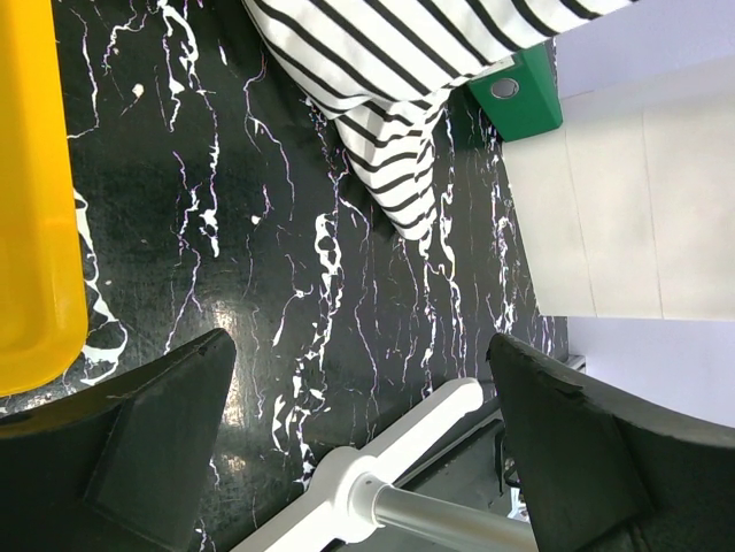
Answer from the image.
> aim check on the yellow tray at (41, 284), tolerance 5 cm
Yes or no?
no
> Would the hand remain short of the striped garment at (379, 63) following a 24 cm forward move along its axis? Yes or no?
no
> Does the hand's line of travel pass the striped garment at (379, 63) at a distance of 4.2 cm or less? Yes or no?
yes
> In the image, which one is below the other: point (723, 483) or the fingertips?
point (723, 483)
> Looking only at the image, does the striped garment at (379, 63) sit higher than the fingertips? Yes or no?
yes
